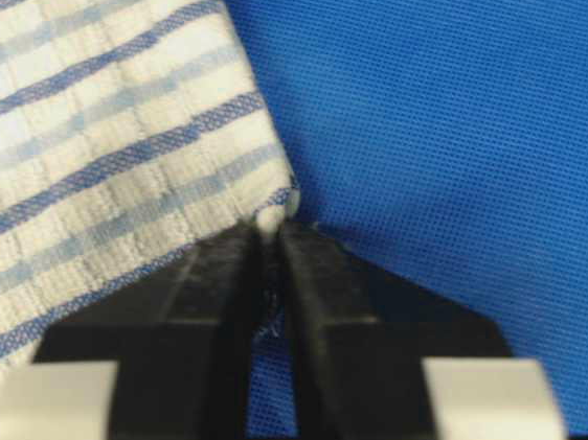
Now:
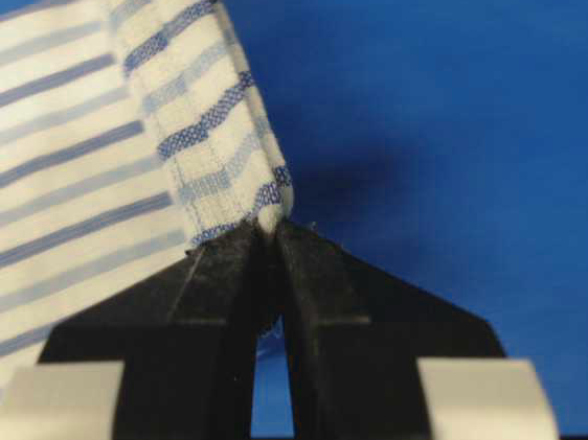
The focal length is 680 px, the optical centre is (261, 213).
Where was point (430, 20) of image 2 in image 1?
out of view
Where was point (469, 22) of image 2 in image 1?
[396, 0]
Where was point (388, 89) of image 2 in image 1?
[288, 97]
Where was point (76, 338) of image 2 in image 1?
on the gripper
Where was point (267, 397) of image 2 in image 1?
out of view
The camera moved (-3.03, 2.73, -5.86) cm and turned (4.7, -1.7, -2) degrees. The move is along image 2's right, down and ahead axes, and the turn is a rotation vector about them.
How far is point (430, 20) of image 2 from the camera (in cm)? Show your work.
Match in image 1: out of view, so can't triangulate
Depth: about 23.4 cm
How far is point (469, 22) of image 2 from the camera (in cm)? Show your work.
Match in image 1: (396, 0)
Lens distortion: small
With the camera's turn undone = (396, 0) rotated by (-4.7, 1.7, 2) degrees = (420, 64)
Disparity in x = 420 - 469 = -49 px
Pixels from centre = 420 - 261 = 159 px
Depth = (focal length * move right - pixels from centre * move ahead) / disparity = (680 * (-3.03) - 159 * (-5.86)) / (-49) = (-2060.4 - (-931.74)) / (-49) = -1128.66 / (-49) = 23.0 cm
